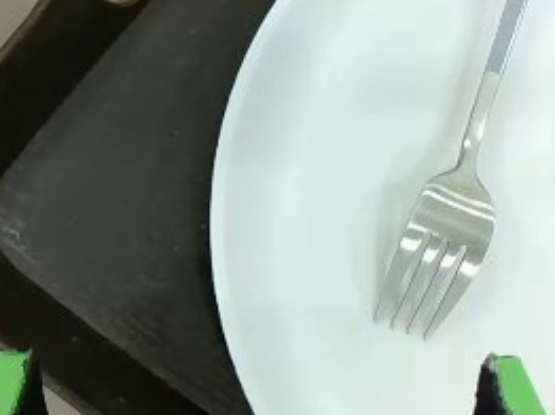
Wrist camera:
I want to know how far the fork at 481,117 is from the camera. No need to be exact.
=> 25 cm.
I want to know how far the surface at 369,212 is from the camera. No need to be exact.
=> 24 cm.
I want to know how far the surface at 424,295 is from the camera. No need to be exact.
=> 25 cm.
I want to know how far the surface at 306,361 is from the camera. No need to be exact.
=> 24 cm.
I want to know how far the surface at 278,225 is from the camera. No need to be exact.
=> 24 cm.
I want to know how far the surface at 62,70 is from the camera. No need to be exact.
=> 24 cm.
